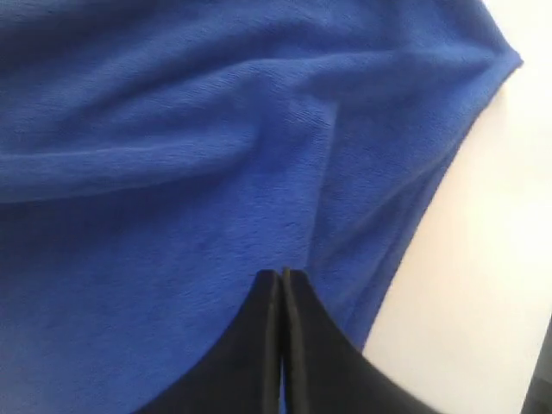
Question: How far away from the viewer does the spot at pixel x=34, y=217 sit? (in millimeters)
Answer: 148 millimeters

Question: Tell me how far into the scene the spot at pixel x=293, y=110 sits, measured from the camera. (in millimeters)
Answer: 195 millimeters

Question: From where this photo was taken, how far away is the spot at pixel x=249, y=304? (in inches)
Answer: 3.7 inches

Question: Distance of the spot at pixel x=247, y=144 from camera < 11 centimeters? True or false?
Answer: false

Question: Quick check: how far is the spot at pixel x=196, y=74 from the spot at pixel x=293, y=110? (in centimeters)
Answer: 4.6 centimeters

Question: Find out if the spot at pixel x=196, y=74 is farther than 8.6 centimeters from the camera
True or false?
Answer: true

